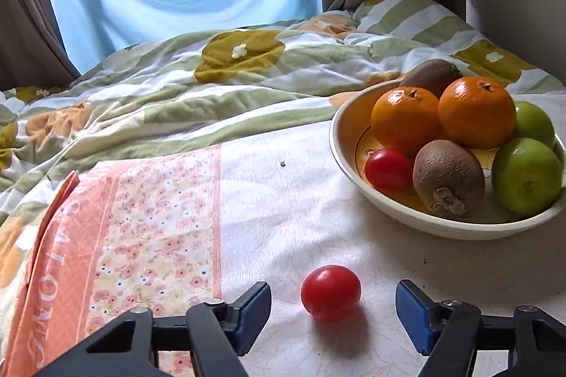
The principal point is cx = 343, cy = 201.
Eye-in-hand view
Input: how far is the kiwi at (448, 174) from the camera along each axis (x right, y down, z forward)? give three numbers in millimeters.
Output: (72, -22, 206)
